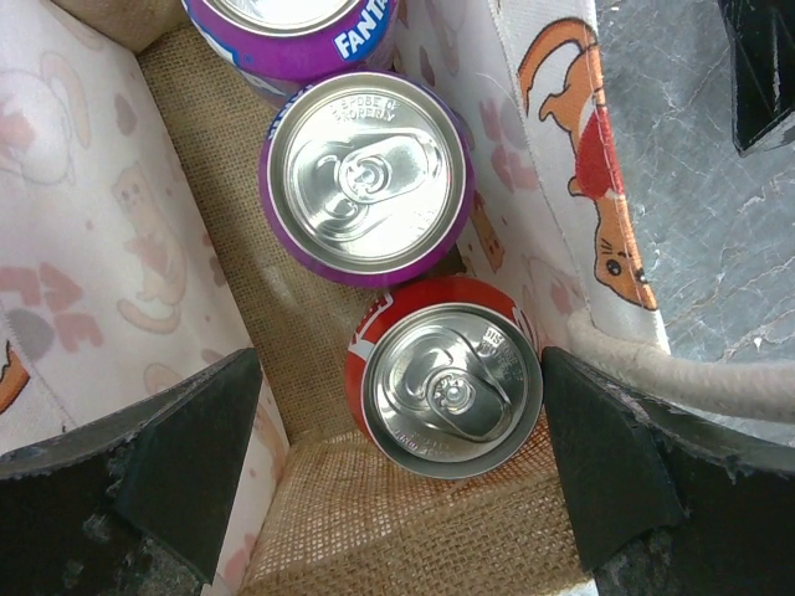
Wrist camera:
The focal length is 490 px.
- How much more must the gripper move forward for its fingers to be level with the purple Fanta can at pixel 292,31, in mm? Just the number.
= 55
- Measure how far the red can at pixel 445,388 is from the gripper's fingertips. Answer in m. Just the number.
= 0.02
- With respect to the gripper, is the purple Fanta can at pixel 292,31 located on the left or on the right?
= left
